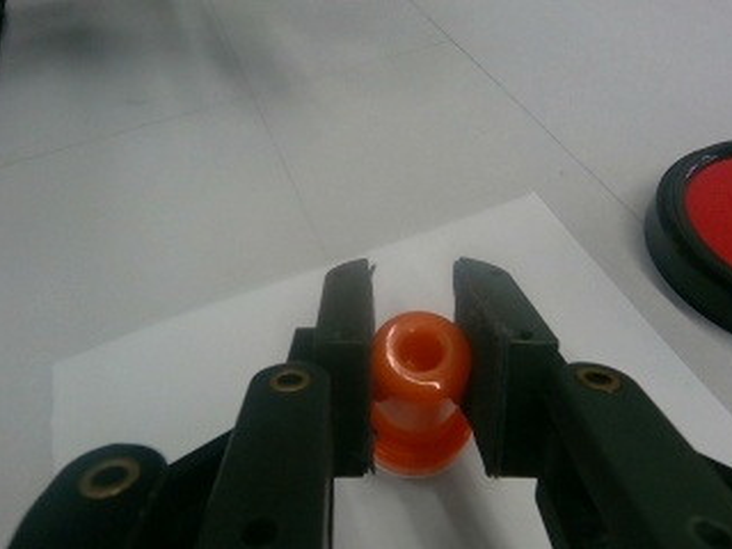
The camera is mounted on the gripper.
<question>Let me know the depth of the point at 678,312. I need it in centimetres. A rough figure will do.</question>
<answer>13 centimetres.</answer>
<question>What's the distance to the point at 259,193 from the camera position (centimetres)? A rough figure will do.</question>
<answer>17 centimetres.</answer>
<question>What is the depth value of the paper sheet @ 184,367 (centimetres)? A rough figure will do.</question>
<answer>13 centimetres.</answer>
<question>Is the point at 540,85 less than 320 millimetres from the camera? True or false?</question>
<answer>True.</answer>
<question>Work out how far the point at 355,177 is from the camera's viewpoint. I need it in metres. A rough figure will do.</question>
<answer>0.17 metres.</answer>
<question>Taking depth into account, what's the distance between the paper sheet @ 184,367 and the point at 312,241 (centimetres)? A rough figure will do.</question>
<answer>5 centimetres.</answer>
